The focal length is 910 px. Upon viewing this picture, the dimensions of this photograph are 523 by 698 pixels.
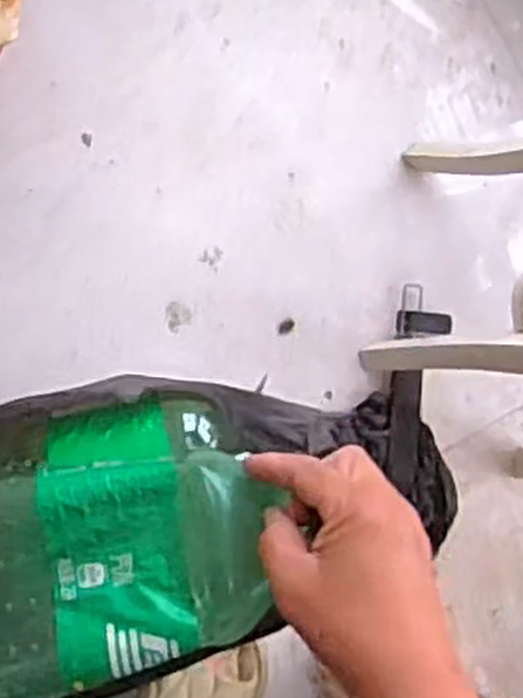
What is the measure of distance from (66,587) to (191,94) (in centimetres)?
54.4

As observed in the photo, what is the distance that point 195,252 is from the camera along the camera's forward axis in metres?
0.900

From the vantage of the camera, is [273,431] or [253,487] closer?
[253,487]

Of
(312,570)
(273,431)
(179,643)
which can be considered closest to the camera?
(312,570)

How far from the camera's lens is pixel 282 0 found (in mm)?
894

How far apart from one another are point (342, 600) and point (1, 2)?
1.611 ft

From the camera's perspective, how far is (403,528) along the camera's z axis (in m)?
0.456

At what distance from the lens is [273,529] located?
1.573 ft

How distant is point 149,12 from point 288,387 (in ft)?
1.318

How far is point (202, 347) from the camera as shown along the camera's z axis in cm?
90.7

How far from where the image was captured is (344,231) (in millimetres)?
921

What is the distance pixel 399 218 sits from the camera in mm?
929

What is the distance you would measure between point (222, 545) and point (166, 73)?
1.782 ft

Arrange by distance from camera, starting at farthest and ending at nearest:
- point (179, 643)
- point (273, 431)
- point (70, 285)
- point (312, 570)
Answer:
point (70, 285)
point (273, 431)
point (179, 643)
point (312, 570)

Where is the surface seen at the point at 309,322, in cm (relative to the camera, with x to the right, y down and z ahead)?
(4.8, -2.8, 92.5)

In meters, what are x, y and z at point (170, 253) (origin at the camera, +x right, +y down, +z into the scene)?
(-0.091, -0.095, 0.896)

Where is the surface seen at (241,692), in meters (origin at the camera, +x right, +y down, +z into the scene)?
(-0.021, 0.314, 0.893)

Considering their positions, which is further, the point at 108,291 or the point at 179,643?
the point at 108,291

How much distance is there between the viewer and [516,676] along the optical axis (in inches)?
38.15

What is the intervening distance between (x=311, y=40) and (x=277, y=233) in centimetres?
20.1

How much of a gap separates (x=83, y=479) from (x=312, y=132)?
20.42 inches

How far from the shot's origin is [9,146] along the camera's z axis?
0.862 metres

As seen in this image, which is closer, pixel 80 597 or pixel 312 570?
pixel 312 570
